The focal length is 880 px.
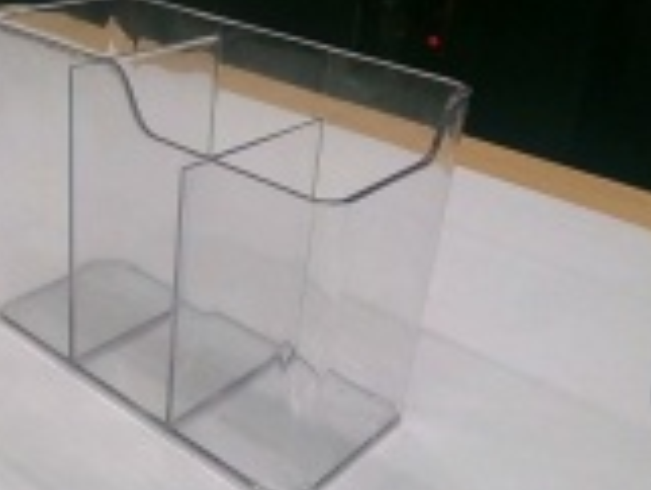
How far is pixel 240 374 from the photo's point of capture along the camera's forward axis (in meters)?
0.220

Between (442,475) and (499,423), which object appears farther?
(499,423)

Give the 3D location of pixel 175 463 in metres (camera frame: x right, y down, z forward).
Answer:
(-0.041, 0.059, 0.237)

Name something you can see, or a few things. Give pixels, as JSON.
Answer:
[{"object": "clear plastic organizer", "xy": [216, 245]}]

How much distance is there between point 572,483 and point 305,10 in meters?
1.511

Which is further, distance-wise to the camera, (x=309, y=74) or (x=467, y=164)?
(x=467, y=164)

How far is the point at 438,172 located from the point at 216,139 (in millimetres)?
86

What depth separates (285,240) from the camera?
0.196 m

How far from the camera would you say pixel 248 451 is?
0.231 metres

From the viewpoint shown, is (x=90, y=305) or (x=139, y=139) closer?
(x=139, y=139)

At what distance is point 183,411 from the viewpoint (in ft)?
0.787

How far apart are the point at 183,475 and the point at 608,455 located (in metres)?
0.123

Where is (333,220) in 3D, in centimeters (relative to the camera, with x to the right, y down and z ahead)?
(0.1, -0.5, 19.0)

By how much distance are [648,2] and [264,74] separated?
74.86 inches

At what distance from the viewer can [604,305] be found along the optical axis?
0.350m

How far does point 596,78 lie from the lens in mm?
1782

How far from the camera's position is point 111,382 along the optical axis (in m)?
0.257

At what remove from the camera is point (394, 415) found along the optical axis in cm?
26.0
